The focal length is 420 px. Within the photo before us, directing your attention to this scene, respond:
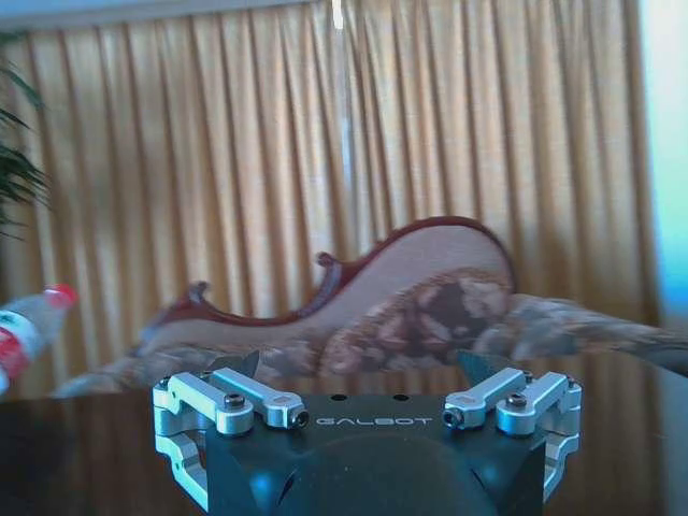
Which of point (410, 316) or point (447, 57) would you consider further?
point (447, 57)

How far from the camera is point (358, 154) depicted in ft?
7.671

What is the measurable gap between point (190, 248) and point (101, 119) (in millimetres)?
889

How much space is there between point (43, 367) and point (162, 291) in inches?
32.33

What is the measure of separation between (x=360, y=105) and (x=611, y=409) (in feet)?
7.051

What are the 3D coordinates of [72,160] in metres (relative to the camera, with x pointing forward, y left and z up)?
(2.380, 1.527, 0.572)

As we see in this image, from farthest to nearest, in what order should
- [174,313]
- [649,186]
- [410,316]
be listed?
[649,186], [174,313], [410,316]

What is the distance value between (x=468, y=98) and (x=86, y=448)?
7.896ft

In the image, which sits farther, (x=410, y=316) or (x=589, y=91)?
(x=589, y=91)

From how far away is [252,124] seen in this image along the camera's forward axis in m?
2.348

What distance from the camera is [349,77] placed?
2.325 m

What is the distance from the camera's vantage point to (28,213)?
2.386m

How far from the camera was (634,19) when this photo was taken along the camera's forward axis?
2.273m

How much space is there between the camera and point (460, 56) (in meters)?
2.339

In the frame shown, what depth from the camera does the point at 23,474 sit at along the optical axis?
43.3 centimetres

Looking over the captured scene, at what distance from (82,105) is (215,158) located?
82.1 centimetres

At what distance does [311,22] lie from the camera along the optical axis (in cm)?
231.3

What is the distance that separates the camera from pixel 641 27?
7.413 ft

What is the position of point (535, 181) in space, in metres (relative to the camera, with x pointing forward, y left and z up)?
(2.355, -1.100, 0.448)

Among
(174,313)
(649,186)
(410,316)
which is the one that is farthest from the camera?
(649,186)

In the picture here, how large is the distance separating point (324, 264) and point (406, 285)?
375 millimetres

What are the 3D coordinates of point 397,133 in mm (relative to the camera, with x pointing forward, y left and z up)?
(2363, -321, 714)
